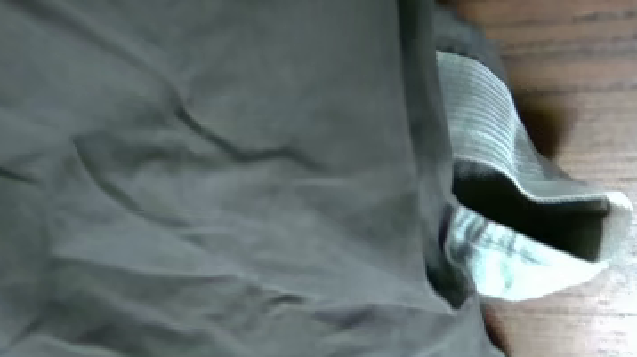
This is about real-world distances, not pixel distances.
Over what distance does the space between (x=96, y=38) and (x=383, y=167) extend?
0.098 metres

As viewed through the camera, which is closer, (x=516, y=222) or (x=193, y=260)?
(x=516, y=222)

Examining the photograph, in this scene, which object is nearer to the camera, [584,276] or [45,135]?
[584,276]

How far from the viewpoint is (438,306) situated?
18.6cm

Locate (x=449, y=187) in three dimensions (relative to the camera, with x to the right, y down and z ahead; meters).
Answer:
(0.038, 0.003, 0.171)

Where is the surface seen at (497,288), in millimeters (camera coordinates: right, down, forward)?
(55, 34, 180)

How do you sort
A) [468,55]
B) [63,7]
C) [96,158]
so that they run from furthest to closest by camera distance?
[96,158] → [63,7] → [468,55]

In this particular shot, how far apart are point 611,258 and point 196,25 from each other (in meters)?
0.142

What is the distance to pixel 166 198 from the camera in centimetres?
19.5

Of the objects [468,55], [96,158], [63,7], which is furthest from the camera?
[96,158]

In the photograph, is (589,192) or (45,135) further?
(45,135)

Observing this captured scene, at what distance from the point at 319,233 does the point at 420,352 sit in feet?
0.189

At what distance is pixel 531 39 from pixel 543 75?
0.010 meters

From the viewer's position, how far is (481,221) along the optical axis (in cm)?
16.9

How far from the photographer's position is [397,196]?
178mm

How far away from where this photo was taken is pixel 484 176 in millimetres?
169

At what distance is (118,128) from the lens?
19.3 cm

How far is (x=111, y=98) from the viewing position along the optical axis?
0.621 ft

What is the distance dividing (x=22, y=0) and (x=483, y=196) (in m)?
0.155

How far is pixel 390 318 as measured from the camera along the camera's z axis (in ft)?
0.655

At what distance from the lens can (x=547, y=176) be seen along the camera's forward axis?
164mm

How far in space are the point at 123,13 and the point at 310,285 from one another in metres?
0.106

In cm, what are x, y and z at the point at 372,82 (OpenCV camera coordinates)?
(1.6, -2.8, 16.8)
